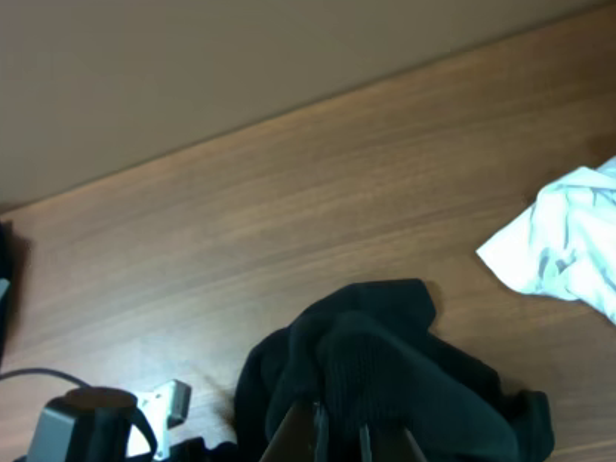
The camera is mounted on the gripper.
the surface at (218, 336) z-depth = 62 cm.
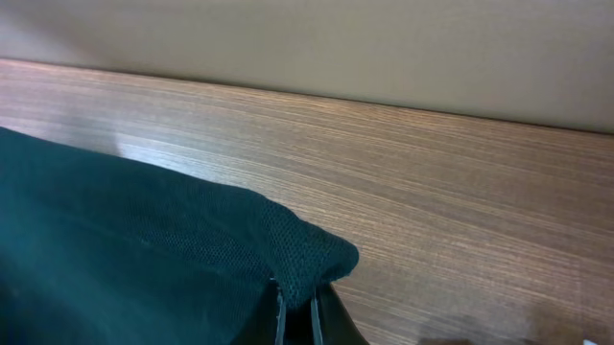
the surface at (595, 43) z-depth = 24 cm.
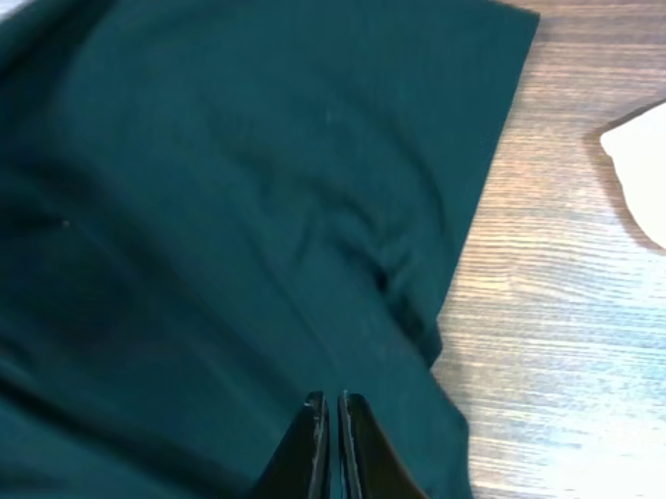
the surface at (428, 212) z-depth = 26 cm.
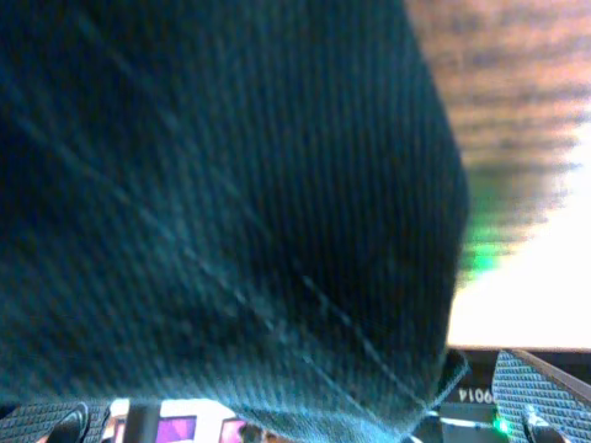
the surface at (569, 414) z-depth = 7 cm.
